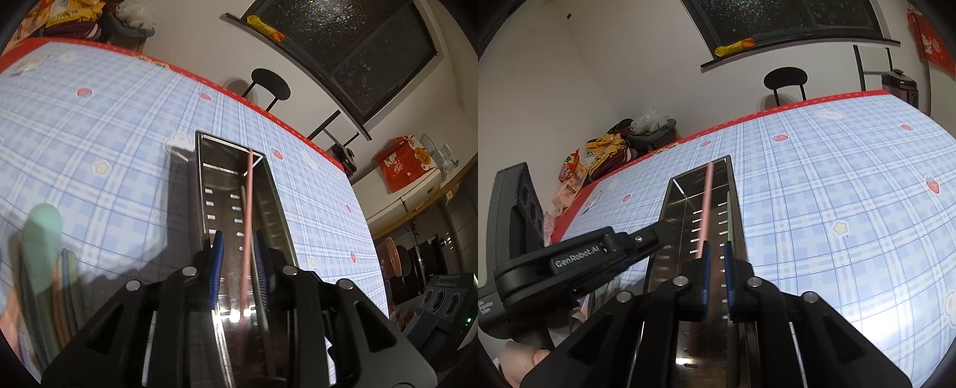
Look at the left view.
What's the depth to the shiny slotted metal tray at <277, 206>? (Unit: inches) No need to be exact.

8 in

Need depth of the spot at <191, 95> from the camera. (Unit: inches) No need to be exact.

12 in

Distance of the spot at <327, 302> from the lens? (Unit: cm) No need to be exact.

6 cm

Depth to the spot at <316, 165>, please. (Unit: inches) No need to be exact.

18 in

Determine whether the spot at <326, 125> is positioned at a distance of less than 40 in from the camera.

No

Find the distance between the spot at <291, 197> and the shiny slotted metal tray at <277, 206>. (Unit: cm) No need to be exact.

11 cm

